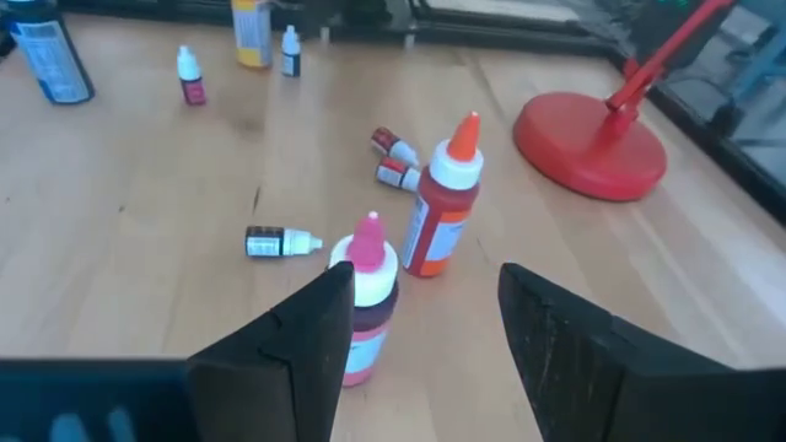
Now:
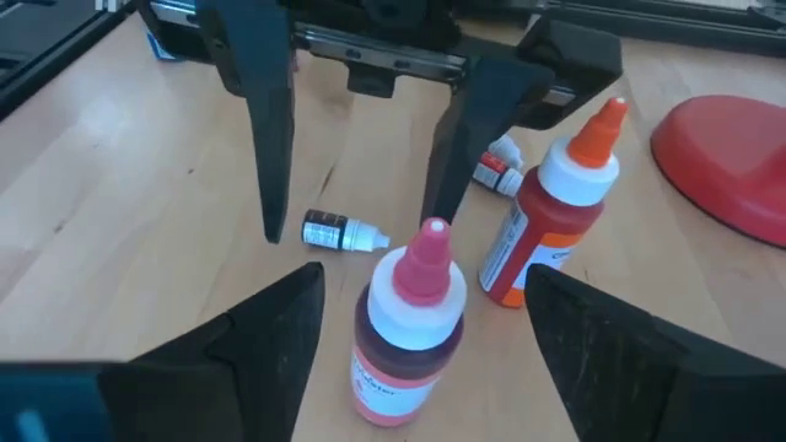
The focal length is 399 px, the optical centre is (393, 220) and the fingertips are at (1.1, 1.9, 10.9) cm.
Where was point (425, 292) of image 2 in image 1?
[369, 262]
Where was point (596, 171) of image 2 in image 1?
[468, 163]
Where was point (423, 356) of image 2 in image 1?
[372, 313]
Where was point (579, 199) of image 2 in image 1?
[461, 185]
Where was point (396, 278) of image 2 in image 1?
[349, 255]
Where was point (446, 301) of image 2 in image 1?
[384, 268]
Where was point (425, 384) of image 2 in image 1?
[376, 336]
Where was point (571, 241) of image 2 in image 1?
[462, 216]
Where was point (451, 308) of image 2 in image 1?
[388, 273]
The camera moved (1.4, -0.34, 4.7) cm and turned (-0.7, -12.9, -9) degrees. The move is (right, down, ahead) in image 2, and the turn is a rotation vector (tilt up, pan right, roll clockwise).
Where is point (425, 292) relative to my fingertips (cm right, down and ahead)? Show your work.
In image 1: (369, 262)
Lens distortion: small
Corrected for the turn = (369, 262) rotated by (0.7, 12.9, 9) degrees = (453, 260)
Disparity in y = 260 - 292 = -32 px
Pixels from centre = 260 - 220 = 40 px
Depth = (focal length · move down - pixels from centre · move ahead) / disparity = (399 · (-0.34) - 40 · 4.7) / (-32) = (-135.66 - 188) / (-32) = -323.66 / (-32) = 10.1 cm
Right of the camera = (x - centre x) · depth / focal length = (425 - 393) · 10.1 / 399 = 0.8 cm
Down from the camera = (y - centre y) · depth / focal length = (292 - 220) · 10.1 / 399 = 1.8 cm
From the fingertips = (right, down, depth) - fingertips = (0.8, 1.8, 10.1) - (1.1, 1.9, 10.9) = (-0.3, -0.1, -0.8) cm
Between the fingers? yes
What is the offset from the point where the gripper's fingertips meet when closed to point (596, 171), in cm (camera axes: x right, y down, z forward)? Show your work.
In image 1: (468, 163)
Lens distortion: small, but the shift is too small to rely on once the turn is undone
Depth by eye ≈ 14.9 cm
Right of the camera = (x - centre x) · depth / focal length = (596 - 393) · 14.9 / 399 = 7.6 cm
Down from the camera = (y - centre y) · depth / focal length = (171 - 220) · 14.9 / 399 = -1.8 cm
From the fingertips = (right, down, depth) - fingertips = (7.6, -1.8, 14.9) - (1.1, 1.9, 10.9) = (6.5, -3.7, 4.0) cm
Between the fingers? no
